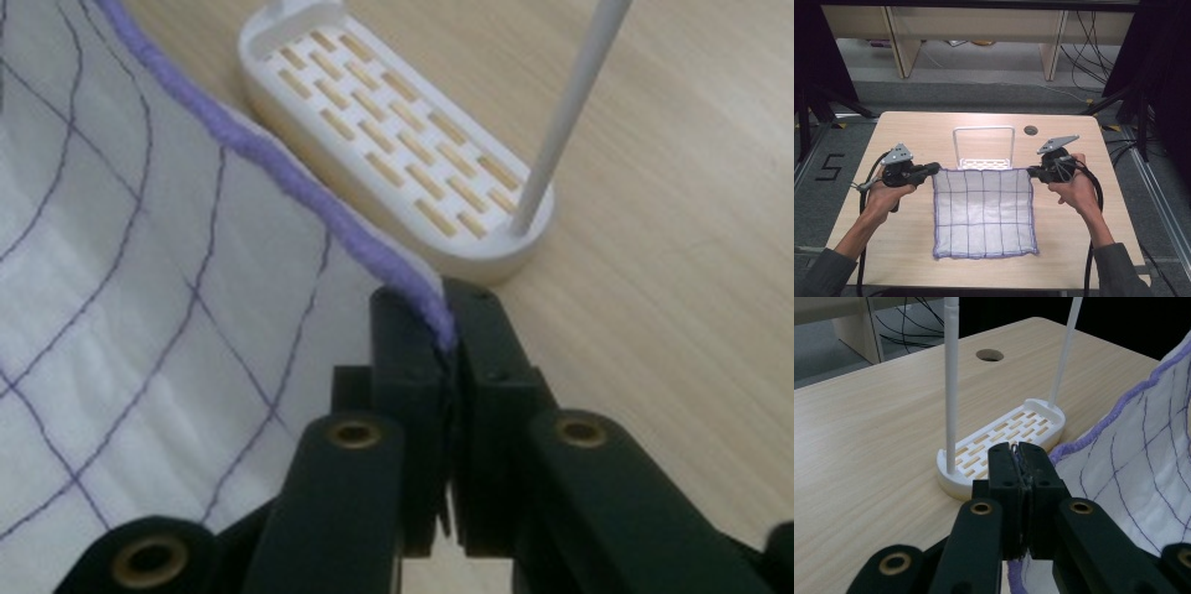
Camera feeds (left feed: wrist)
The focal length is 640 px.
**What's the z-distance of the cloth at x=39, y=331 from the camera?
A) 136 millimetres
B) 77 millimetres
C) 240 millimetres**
C

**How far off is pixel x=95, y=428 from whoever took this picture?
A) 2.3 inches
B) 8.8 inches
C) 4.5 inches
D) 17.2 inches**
B

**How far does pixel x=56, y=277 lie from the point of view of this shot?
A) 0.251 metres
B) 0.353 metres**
A

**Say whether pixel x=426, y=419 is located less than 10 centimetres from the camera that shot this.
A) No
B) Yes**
B

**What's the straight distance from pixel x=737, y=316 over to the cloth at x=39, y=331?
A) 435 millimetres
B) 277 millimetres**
B

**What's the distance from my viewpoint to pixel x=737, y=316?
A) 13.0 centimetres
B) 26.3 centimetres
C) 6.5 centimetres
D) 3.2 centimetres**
B

